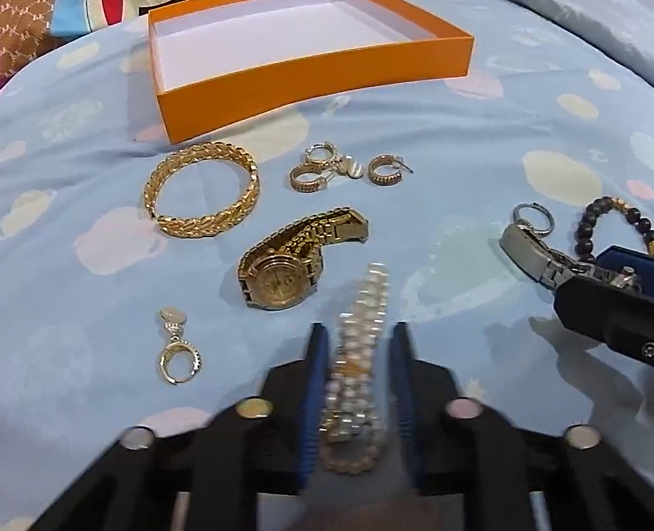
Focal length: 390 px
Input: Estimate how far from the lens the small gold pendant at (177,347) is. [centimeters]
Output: The camera is 13.2 cm from the small gold pendant at (177,347).
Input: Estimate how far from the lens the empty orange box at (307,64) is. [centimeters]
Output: The camera is 19.7 cm from the empty orange box at (307,64).
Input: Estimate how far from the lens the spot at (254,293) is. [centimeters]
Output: The camera is 13.6 cm from the spot at (254,293).
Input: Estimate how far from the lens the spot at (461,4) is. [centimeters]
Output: The camera is 36.4 cm from the spot at (461,4).
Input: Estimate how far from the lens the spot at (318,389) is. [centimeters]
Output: The camera is 9.6 cm from the spot at (318,389).
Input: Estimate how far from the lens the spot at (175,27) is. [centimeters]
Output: The camera is 29.9 cm from the spot at (175,27).
